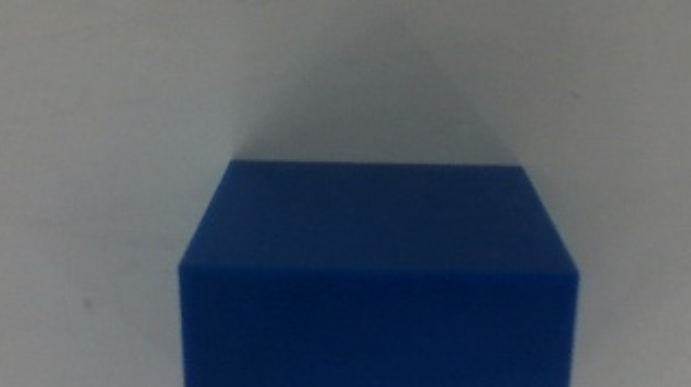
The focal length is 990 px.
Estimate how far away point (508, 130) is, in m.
0.168
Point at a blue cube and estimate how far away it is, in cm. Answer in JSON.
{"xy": [381, 274], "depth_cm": 13.0}
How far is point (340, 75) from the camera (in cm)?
16.6
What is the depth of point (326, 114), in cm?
16.8
